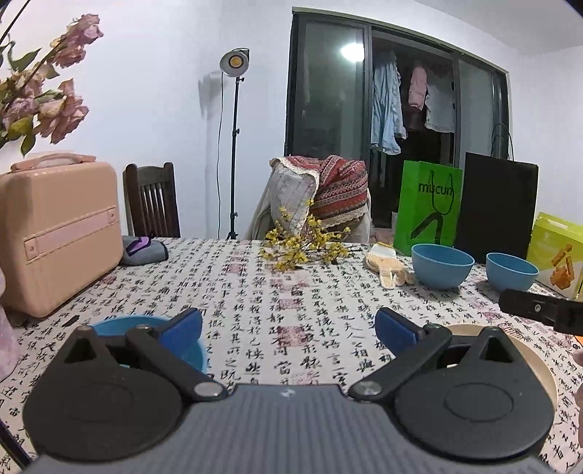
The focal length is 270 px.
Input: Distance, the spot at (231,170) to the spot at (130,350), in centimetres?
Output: Approximately 185.0 cm
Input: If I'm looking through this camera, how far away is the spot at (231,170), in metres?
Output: Approximately 1.815 m
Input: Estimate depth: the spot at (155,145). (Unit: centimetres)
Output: Approximately 106.2 cm
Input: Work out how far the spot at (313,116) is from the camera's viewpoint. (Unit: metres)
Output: Approximately 2.079 m
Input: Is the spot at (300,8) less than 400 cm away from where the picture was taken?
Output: Yes
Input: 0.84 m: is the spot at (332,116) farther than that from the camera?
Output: Yes
